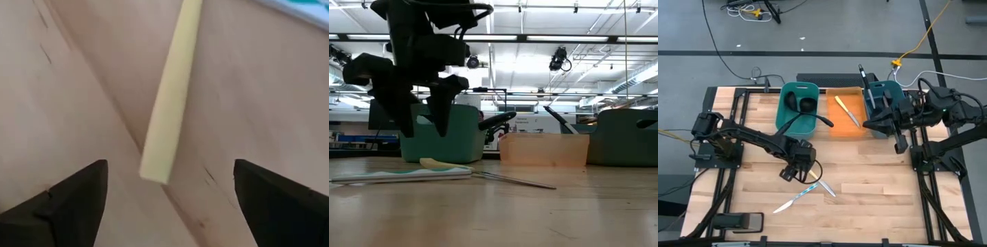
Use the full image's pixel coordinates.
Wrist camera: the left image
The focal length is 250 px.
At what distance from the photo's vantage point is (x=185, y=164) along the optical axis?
0.514 feet

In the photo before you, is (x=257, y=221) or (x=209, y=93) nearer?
(x=257, y=221)

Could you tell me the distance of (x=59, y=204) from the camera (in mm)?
64

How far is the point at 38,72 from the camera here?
156mm

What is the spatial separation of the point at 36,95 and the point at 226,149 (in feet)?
0.420

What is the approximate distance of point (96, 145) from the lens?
16.0 centimetres

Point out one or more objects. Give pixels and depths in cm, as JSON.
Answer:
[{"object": "pale yellow knife handle", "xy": [169, 90], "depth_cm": 14.9}]

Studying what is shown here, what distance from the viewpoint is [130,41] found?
0.149 meters

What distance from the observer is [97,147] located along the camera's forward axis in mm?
160

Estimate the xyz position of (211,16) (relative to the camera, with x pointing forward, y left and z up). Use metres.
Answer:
(0.143, -0.027, 0.062)

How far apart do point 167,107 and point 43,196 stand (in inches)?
3.70

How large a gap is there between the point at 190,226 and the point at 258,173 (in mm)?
92

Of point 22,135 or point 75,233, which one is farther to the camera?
point 22,135

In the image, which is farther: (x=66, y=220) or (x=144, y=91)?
(x=144, y=91)

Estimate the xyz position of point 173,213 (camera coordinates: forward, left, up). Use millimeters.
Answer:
(162, -6, -60)

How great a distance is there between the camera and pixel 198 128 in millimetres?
153

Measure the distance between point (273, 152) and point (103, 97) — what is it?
0.362 ft

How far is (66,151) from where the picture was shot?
0.162 meters
